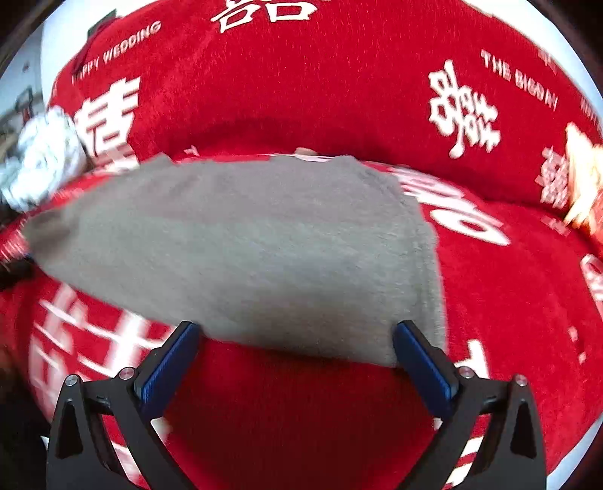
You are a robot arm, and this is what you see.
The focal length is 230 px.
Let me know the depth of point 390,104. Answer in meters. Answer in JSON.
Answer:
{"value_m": 0.315}
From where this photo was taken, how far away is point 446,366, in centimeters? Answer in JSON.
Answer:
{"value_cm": 6.7}
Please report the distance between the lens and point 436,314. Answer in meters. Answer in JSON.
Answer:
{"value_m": 0.110}
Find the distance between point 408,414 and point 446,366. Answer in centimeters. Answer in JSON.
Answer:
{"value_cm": 3.9}
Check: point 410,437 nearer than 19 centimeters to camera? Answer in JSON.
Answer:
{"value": true}
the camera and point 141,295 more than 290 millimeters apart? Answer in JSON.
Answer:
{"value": false}
